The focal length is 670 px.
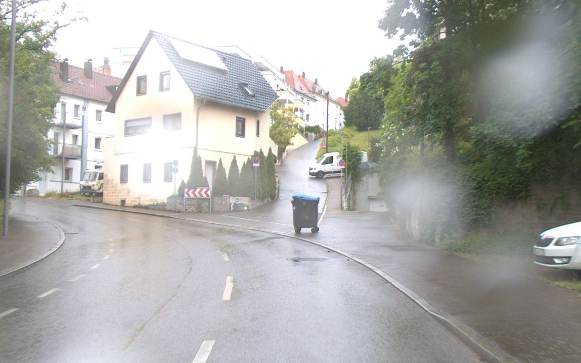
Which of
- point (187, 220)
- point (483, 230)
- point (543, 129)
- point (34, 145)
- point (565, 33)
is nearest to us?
point (565, 33)

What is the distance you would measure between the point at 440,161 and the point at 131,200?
32.7 m

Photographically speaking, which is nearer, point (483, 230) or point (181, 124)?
point (483, 230)

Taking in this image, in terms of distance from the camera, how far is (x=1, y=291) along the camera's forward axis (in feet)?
37.7

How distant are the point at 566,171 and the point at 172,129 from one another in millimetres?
32306

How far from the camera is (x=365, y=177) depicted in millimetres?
61377

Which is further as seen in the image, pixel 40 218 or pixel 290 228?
pixel 40 218

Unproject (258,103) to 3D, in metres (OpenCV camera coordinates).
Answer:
(-2.32, -5.43, 49.61)

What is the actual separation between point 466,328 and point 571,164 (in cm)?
1168

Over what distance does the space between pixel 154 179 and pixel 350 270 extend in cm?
3451

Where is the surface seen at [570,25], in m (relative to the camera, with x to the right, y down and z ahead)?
(2.33, -1.24, 5.56)

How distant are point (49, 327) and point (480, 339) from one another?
505 cm

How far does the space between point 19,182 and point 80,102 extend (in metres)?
35.6

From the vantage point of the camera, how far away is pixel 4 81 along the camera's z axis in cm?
2414

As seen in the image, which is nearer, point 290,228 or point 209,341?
point 209,341

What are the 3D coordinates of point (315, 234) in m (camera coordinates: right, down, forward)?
(0.92, 1.86, 24.82)

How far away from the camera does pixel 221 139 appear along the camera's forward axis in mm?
46480

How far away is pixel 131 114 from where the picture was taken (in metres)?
49.1

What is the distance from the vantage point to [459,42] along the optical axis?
56.4 feet

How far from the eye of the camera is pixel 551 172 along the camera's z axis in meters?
18.0

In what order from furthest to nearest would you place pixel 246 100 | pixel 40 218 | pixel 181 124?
pixel 246 100 → pixel 181 124 → pixel 40 218

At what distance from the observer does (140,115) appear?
48391 mm

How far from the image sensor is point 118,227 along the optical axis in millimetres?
29885
